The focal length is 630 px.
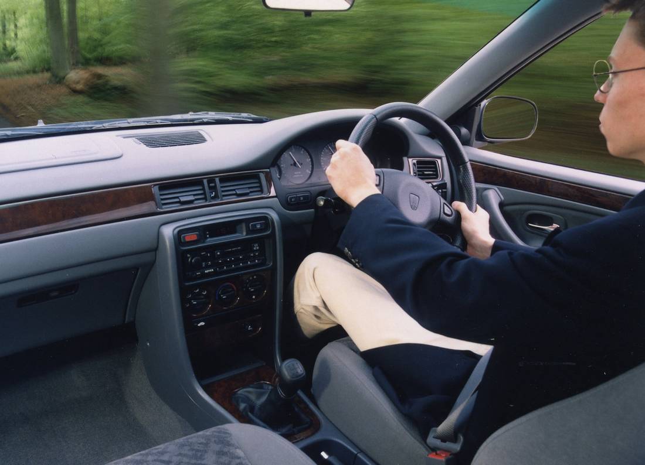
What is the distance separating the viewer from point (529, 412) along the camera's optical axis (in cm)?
121

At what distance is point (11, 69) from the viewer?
26.8ft

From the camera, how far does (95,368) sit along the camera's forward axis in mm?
2863

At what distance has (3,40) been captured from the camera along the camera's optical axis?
7129 millimetres

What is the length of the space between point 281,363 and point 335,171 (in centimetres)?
104

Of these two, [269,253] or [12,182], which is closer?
[12,182]

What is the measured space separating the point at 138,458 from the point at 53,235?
981 mm

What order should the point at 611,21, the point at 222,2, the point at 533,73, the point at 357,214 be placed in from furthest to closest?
the point at 222,2
the point at 533,73
the point at 611,21
the point at 357,214

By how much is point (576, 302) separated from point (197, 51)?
5170mm

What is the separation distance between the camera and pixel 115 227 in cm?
211

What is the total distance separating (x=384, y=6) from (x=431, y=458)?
3.95 m

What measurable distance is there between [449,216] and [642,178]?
1.01 meters

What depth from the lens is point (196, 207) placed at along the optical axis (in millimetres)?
2262

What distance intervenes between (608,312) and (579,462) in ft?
0.88

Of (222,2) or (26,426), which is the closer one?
(26,426)

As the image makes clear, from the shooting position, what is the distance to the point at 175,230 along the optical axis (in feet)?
7.16

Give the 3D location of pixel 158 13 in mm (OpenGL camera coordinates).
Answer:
(-1270, 1697, -4871)

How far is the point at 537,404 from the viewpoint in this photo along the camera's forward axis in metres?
1.22

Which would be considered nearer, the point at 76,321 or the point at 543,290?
the point at 543,290

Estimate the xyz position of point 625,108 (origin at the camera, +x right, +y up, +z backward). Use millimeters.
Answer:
(582, 239, -1208)

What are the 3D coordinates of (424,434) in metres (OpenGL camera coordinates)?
(0.26, -0.53, -1.63)

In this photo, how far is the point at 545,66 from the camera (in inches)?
110

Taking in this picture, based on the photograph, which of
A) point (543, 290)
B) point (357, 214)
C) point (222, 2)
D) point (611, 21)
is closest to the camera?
point (543, 290)
